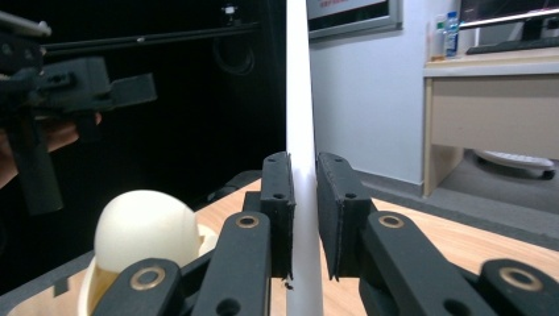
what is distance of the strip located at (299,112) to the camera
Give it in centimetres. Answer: 10.0 centimetres
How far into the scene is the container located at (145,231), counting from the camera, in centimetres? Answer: 21.6 centimetres
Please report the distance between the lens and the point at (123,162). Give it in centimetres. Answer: 135.6 centimetres
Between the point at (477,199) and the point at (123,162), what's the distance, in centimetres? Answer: 180.5 centimetres
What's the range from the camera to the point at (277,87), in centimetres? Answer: 171.1 centimetres
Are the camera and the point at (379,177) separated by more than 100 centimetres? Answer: Yes
